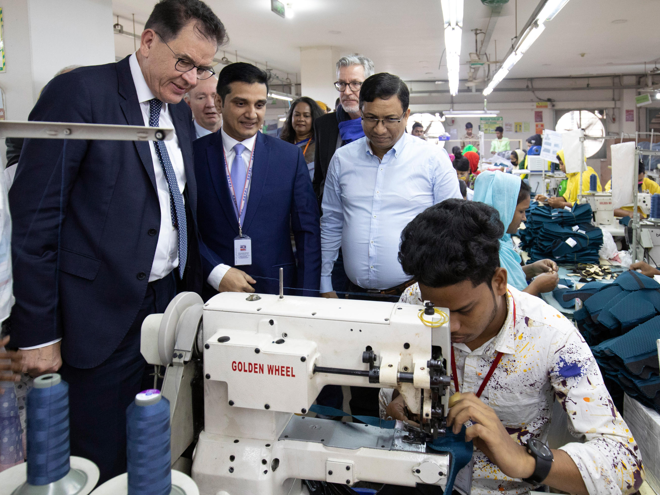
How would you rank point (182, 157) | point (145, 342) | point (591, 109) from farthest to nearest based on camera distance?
point (591, 109) → point (182, 157) → point (145, 342)

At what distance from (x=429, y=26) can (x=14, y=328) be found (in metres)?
8.05

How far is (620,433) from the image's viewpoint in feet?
4.15

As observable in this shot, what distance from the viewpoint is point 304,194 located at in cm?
220

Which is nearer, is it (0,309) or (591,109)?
(0,309)

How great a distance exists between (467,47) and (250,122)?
9.50 metres

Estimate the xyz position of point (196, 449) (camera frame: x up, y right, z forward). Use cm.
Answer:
(-43, -29, 116)

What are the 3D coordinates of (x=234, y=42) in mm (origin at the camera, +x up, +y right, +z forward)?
(3315, -1560, 8908)

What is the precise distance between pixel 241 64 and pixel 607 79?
15452 mm

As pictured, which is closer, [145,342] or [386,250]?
[145,342]

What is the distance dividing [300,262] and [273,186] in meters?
0.34

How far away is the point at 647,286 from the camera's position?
1957 millimetres

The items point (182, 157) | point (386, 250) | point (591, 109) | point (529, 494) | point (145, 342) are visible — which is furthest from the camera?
point (591, 109)

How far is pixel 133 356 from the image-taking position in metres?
1.50

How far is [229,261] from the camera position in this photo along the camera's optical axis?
203cm

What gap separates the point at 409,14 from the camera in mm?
7428

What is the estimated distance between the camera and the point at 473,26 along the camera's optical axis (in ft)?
27.9

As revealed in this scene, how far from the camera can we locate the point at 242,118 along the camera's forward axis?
81.6 inches

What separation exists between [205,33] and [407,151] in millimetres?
1031

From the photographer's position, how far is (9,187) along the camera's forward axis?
1.25 m

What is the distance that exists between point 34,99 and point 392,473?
233 cm

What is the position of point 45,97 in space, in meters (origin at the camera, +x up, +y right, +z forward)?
(0.41, -0.77, 1.44)

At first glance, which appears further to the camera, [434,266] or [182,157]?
[182,157]
